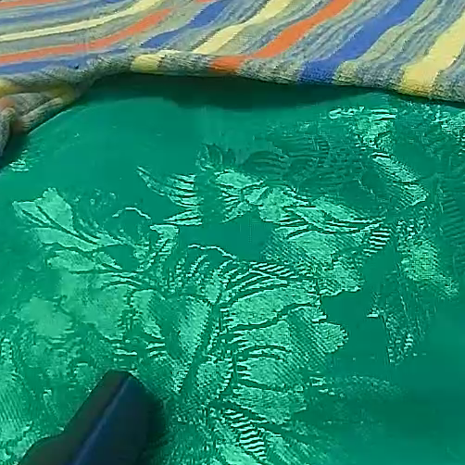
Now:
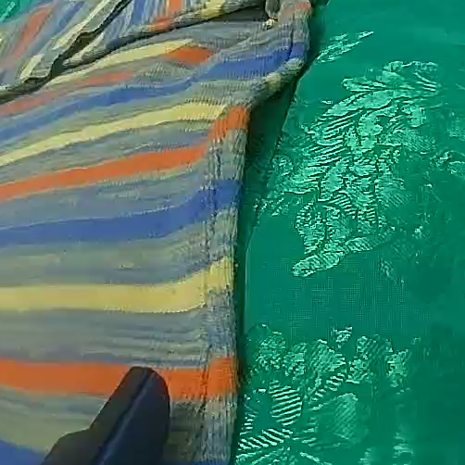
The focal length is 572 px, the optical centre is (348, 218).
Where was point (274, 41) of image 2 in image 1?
out of view
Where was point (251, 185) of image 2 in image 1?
out of view
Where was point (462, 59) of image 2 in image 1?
[135, 188]
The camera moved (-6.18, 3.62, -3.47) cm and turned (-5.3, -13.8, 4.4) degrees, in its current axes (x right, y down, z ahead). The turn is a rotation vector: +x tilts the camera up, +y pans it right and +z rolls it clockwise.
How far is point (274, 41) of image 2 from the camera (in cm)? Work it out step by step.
Match in image 1: out of view, so can't triangulate
Estimated depth ≈ 22.5 cm
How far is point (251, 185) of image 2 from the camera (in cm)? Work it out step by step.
Match in image 1: out of view, so can't triangulate
Estimated depth ≈ 17.2 cm
